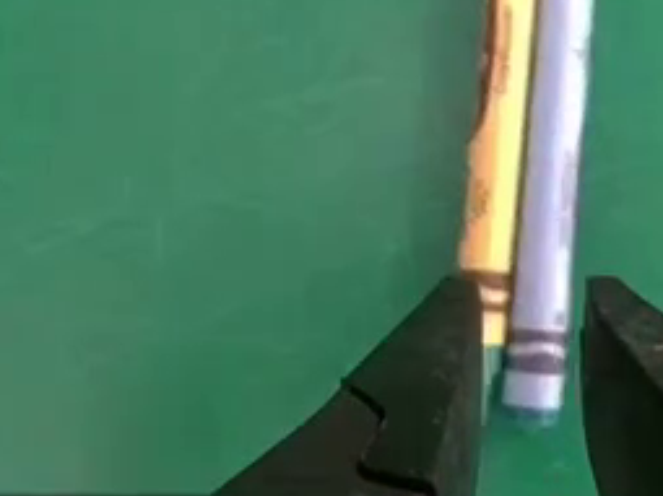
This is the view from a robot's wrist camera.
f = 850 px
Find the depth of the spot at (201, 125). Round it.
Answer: 14 centimeters
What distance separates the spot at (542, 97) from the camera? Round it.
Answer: 12 centimeters
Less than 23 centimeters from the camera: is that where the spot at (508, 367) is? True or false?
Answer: True
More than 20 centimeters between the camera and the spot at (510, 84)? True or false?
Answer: False
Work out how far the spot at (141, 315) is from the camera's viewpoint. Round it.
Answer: 14 centimeters
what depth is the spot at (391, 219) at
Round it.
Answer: 13 centimeters
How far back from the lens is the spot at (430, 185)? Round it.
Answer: 13 centimeters
